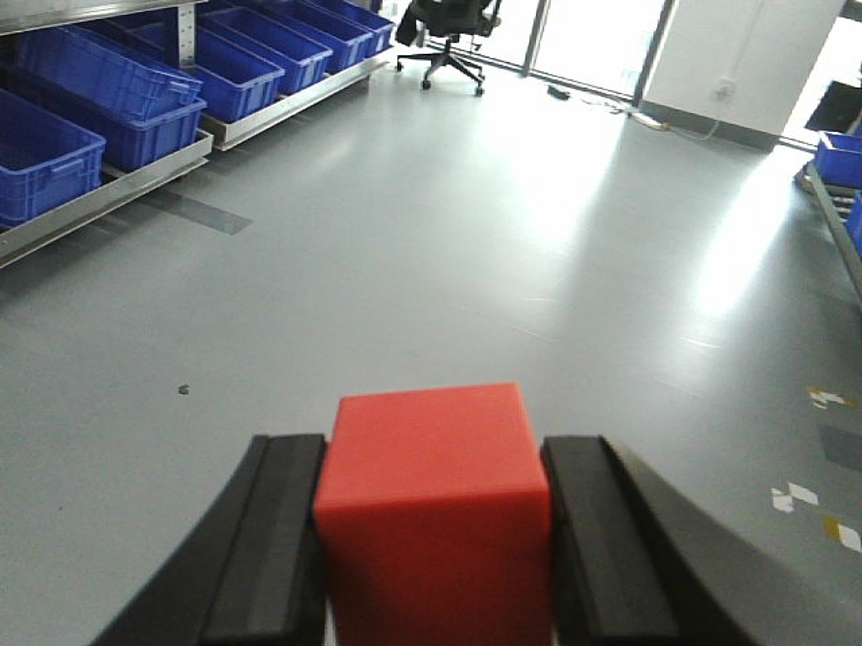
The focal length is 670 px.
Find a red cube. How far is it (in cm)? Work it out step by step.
Position in the image: (433, 505)
Opposite edges: (315, 514), (550, 514)
Size in pixels = 550 - 315 = 235 px
Actual size ≈ 3.2 cm
Depth = focal length × actual size / size in pixels = 670 × 3.2 / 235 = 9.1 cm
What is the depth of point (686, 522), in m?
0.09
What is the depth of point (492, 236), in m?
2.59
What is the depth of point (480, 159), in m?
3.28
